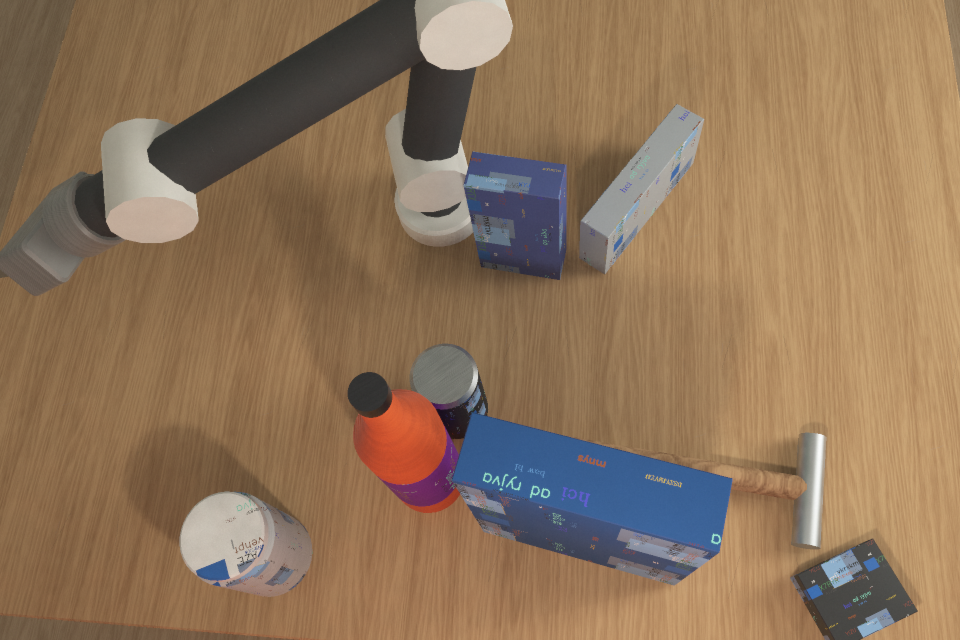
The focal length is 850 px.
Operator: does the can at x=450, y=385 sit closer to the lens than the box at x=591, y=499 does
Answer in JSON.
Robot: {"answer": false}
Operator: does the spot at x=484, y=412 sit closer to the lens than the spot at x=249, y=532 does
Answer in JSON.
Robot: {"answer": false}
Operator: does the spot at x=107, y=155 sit closer to the lens than the spot at x=489, y=293 does
Answer in JSON.
Robot: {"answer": true}
Operator: does the spot at x=375, y=557 sit closer to the lens than the spot at x=244, y=565 does
Answer in JSON.
Robot: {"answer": false}
Operator: Please report the distance between the lens and the spot at x=295, y=124. Give it in meters. A rough figure will do. Answer in JSON.
Robot: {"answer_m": 0.74}
